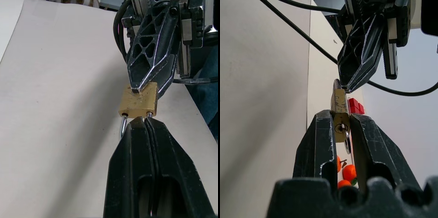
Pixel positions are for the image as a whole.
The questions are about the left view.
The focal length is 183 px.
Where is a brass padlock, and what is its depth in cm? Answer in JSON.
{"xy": [138, 101], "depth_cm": 11.1}
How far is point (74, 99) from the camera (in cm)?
33.4
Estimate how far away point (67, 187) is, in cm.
23.8
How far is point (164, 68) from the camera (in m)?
0.128
